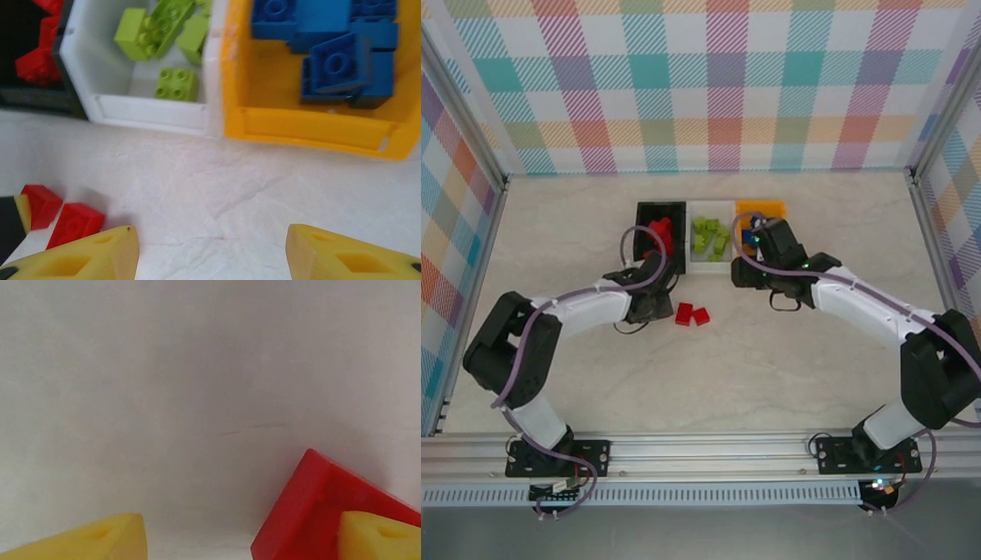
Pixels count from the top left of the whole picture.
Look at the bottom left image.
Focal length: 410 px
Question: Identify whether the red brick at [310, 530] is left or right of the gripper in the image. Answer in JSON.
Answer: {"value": "right"}

